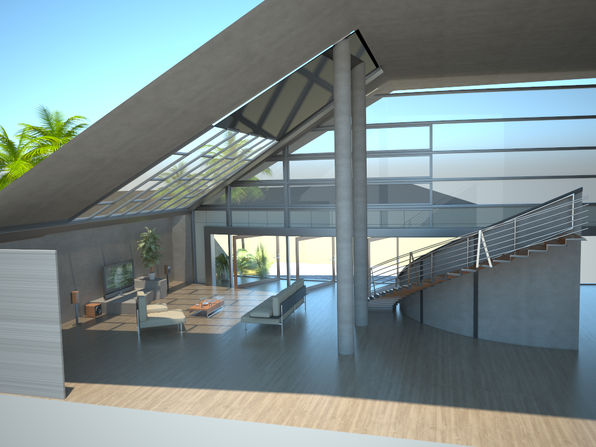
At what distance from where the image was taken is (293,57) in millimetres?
10597

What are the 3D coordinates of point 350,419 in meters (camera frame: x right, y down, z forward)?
(0.86, 3.21, 8.43)

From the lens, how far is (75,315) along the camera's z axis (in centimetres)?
1452

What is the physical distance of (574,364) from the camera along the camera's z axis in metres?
10.7

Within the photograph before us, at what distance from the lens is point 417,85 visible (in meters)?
17.8

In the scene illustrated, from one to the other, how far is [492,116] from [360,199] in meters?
6.19

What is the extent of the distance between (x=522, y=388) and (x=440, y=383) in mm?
1463

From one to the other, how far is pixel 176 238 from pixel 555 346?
46.5 ft

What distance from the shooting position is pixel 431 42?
40.3ft

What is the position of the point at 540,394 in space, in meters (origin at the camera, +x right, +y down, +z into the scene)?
(4.34, 3.07, 9.24)

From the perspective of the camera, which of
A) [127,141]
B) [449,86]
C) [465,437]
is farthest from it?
[449,86]

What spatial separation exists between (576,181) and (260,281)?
11447 mm

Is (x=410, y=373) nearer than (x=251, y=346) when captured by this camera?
Yes

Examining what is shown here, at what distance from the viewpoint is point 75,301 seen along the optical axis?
569 inches

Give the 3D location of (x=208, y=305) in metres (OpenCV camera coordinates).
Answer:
(-2.67, 2.46, 15.44)

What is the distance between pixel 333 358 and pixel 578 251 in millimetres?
5891

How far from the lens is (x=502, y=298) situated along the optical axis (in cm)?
1211

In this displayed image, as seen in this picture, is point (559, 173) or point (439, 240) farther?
point (439, 240)

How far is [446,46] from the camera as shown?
12.7 metres

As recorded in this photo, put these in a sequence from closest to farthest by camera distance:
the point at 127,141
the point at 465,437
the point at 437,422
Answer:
the point at 465,437
the point at 437,422
the point at 127,141

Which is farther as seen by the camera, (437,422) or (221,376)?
(221,376)

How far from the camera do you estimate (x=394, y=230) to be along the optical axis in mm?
17105

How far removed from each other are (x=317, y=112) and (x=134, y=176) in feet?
19.9
